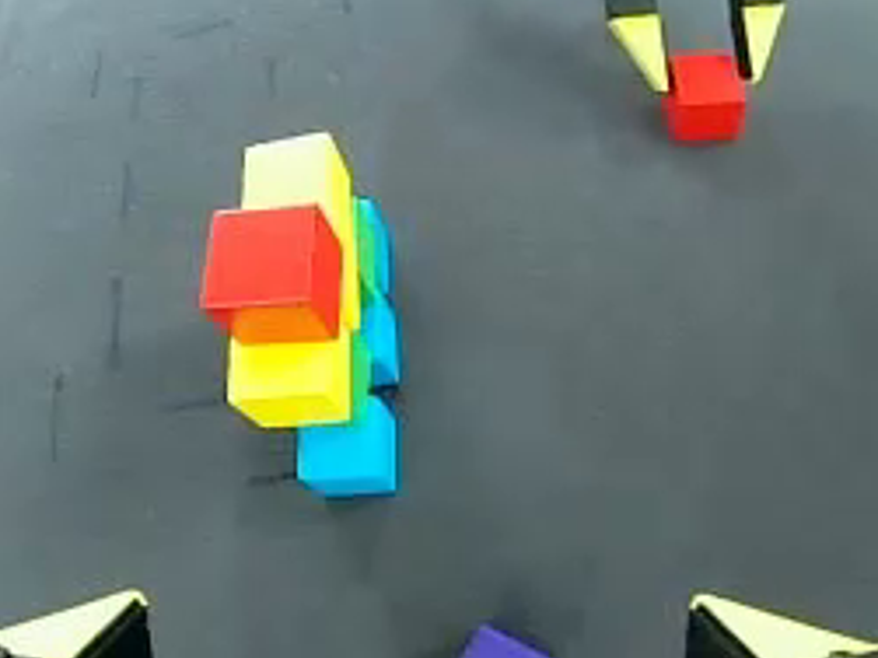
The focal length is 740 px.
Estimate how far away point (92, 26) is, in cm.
43.0
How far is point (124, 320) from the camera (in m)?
0.333
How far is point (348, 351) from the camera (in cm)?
21.9
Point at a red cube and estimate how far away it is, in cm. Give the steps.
Location: (278, 260)
Opposite edges: (271, 208), (271, 341)
Size in the image = 341 − 208 = 133 px
Physical size ≈ 3.6 cm
Distance = focal length × physical size ÷ size in the image = 740 × 3.6 ÷ 133 = 20.0 cm
